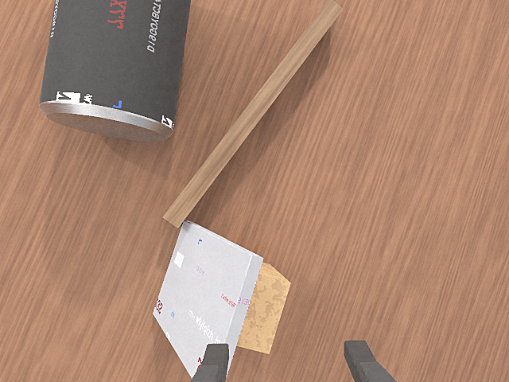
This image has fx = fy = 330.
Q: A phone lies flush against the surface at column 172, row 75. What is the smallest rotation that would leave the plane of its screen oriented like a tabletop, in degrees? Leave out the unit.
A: 69
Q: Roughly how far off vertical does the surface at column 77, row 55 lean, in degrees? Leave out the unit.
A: 72
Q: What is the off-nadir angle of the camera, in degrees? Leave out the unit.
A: 10
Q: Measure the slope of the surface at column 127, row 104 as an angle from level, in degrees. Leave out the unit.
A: 26
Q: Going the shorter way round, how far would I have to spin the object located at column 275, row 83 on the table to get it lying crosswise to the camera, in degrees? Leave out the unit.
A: 53
